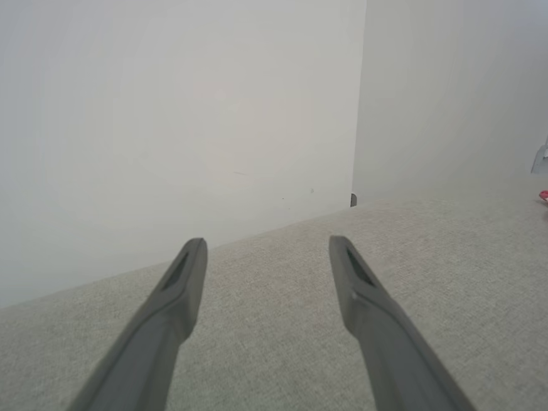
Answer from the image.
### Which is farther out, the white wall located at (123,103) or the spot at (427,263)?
I think the white wall located at (123,103).

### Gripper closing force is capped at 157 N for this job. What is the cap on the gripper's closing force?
157 N

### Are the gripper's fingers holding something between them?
No, the space between the fingers is empty.

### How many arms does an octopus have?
An octopus has eight arms.

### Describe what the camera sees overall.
Two dark grey gripper fingers reach in from the bottom over a mostly empty, speckled greyish-beige surface. Plain pale walls meet in a corner behind it, with a small dark object near that corner. Something partly red is cut off at the right edge.

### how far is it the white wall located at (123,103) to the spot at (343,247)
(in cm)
Around 38.1 centimetres.

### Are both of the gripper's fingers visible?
Yes, both are.

